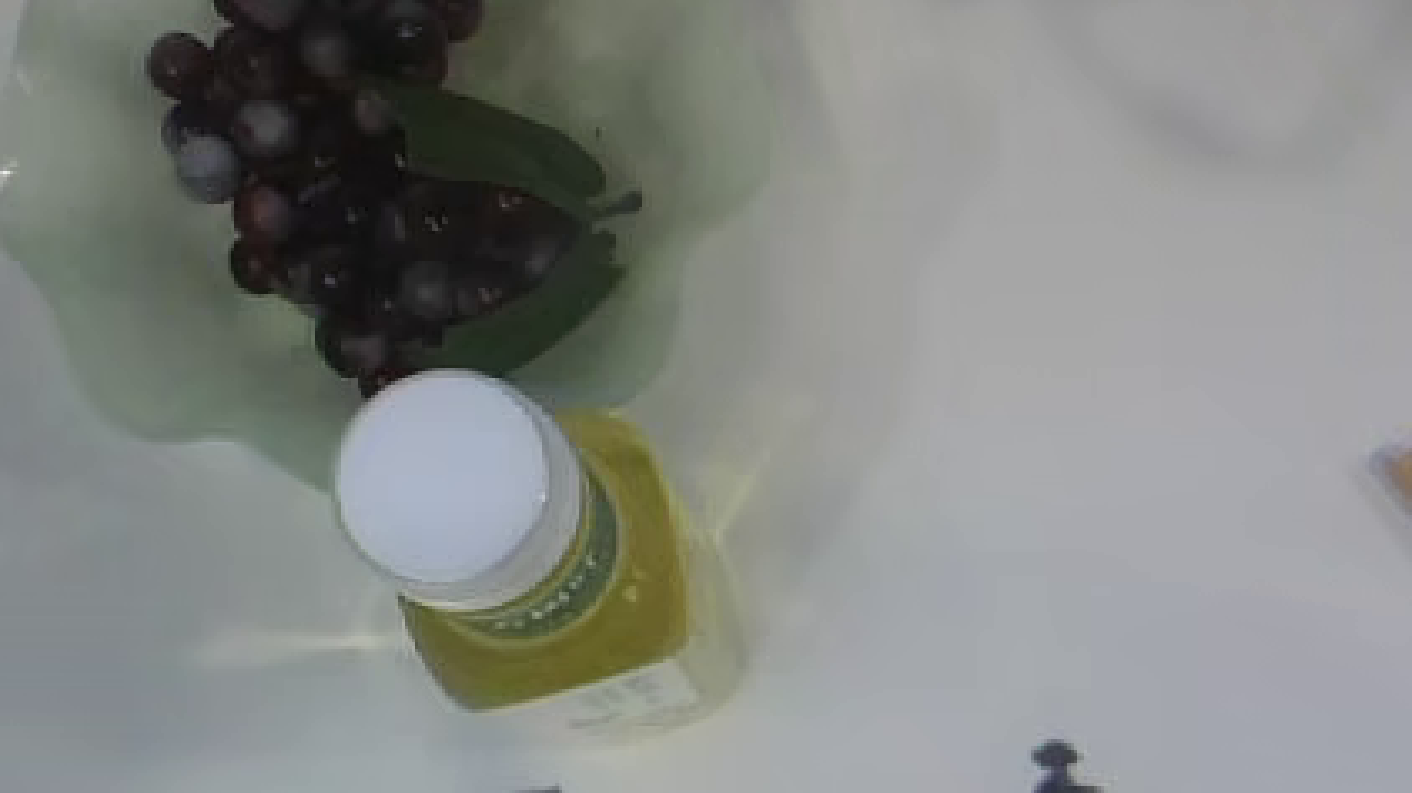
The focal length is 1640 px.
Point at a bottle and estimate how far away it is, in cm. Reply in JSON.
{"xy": [526, 530], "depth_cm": 28.0}
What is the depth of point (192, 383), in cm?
45.8
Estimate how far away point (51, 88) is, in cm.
47.9
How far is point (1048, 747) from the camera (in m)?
0.463
